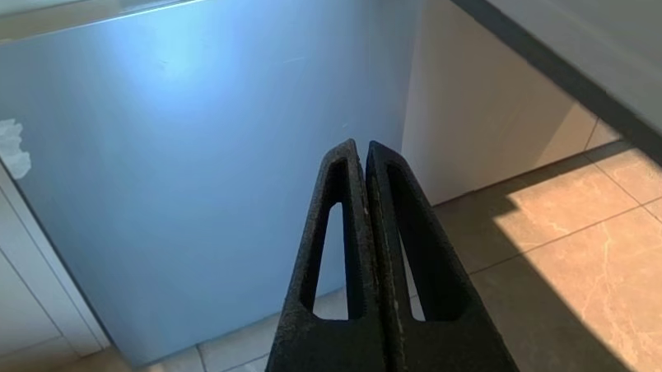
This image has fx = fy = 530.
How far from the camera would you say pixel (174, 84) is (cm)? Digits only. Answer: 71.2
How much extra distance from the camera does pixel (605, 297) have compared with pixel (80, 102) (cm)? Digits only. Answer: 56.9
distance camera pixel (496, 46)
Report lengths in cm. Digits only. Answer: 102.6
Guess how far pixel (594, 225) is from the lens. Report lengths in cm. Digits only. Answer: 137.5
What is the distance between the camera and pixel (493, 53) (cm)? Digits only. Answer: 103.1
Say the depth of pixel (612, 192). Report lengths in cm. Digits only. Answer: 144.9
